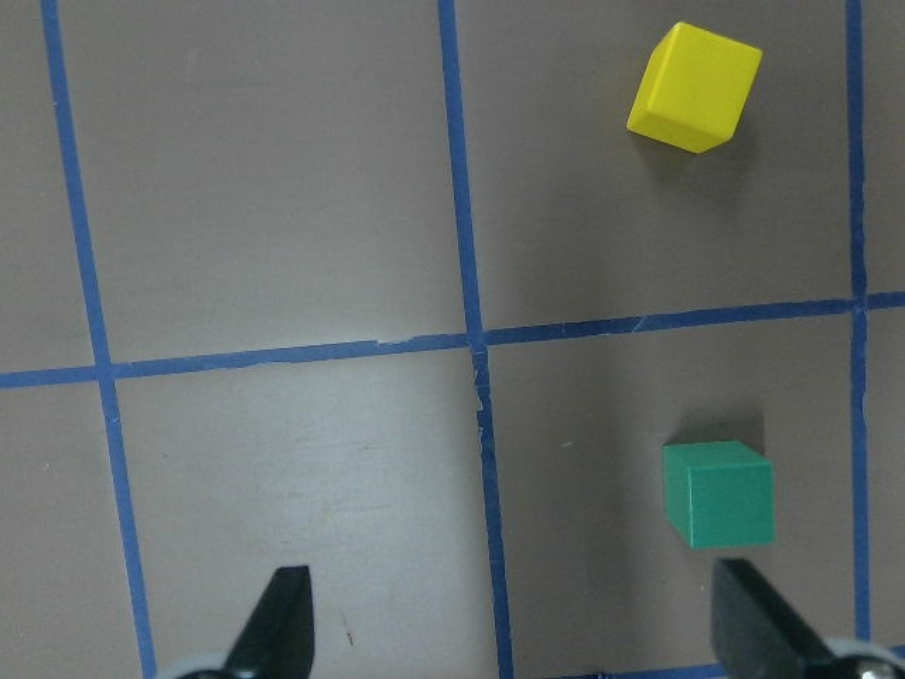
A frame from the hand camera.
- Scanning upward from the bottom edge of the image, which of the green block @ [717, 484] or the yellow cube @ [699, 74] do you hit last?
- The yellow cube.
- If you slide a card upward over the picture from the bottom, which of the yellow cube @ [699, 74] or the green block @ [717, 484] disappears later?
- The yellow cube.
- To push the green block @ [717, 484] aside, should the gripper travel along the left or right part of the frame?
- Right.
